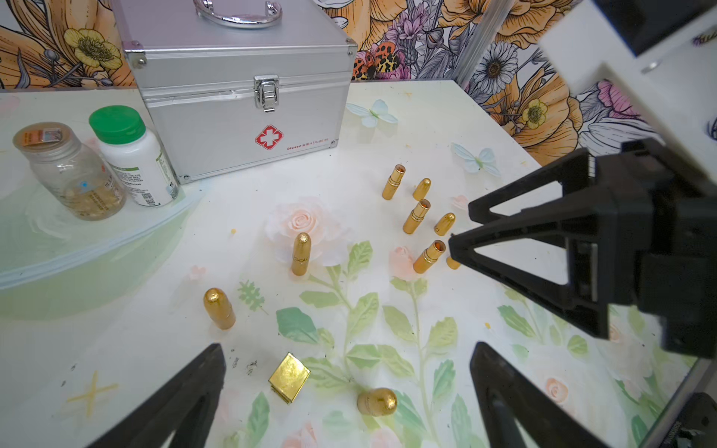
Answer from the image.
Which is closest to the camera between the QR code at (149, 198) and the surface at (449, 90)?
QR code at (149, 198)
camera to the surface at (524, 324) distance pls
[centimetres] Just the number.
34.2
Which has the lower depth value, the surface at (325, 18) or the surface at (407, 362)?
surface at (407, 362)
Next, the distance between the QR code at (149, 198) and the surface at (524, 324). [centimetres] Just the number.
50.7
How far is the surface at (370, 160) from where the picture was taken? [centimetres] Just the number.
46.4
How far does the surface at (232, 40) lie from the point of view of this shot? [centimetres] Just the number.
26.9
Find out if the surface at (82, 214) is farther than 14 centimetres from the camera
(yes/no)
Yes.
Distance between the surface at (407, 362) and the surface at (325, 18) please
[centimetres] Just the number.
43.5
